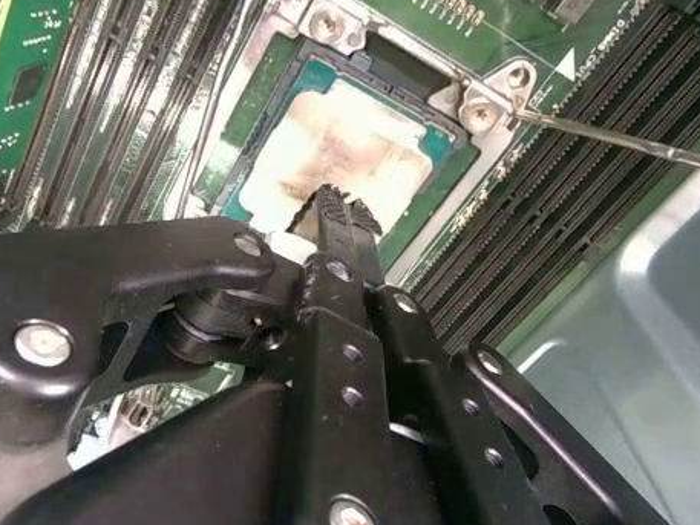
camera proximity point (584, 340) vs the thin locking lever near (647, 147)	the thin locking lever near (647, 147)
